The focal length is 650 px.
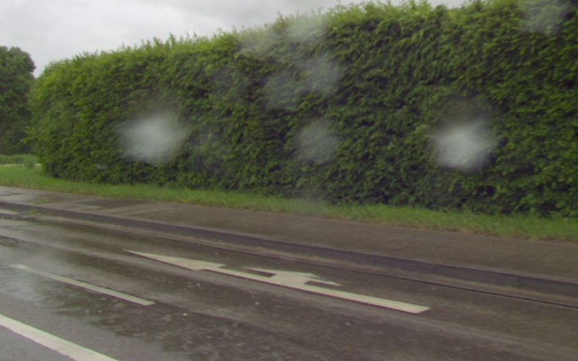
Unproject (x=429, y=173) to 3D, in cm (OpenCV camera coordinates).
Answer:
(254, -13, 1166)

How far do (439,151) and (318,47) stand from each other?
11.3ft

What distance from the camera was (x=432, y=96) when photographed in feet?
37.2

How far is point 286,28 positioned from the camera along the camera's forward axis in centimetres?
1396

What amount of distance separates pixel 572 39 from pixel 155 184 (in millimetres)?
11245

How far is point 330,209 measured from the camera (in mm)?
12176

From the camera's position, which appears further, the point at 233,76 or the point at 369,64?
the point at 233,76

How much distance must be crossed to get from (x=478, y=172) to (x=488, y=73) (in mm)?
1645

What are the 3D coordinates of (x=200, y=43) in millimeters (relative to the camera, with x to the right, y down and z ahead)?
(-2180, -3322, 16067)

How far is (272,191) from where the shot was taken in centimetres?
1432

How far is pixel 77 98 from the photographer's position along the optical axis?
19.7 meters

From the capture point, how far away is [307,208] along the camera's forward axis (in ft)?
41.8

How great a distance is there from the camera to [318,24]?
42.6ft

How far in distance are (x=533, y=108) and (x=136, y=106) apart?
10838mm

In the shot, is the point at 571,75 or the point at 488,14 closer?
the point at 571,75

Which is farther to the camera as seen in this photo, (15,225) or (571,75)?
(15,225)

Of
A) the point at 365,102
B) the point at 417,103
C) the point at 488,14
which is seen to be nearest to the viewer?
the point at 488,14

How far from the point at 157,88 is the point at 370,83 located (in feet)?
22.4

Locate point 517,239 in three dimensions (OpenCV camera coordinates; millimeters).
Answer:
(3223, 802, 9125)

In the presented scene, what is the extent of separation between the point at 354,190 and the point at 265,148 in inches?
105

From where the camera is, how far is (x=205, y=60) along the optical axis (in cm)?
1537

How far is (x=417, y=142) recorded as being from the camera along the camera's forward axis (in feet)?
38.1

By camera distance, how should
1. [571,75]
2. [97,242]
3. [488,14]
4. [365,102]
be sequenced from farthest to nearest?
[97,242]
[365,102]
[488,14]
[571,75]
